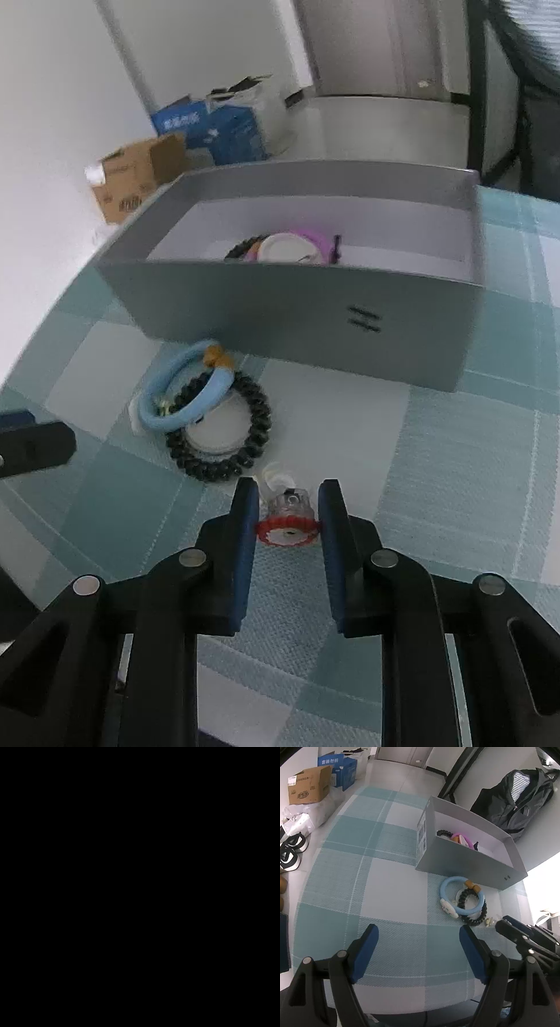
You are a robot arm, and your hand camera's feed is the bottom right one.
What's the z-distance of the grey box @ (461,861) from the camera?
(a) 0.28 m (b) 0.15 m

b

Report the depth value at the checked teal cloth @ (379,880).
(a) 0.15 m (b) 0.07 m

a

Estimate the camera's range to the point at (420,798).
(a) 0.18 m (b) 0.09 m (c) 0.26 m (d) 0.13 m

c

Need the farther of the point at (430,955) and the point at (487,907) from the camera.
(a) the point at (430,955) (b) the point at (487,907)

b

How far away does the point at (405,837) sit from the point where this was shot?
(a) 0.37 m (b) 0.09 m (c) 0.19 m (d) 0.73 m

c

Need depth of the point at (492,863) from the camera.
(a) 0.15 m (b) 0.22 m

a

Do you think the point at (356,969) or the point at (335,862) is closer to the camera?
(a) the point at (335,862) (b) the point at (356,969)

b

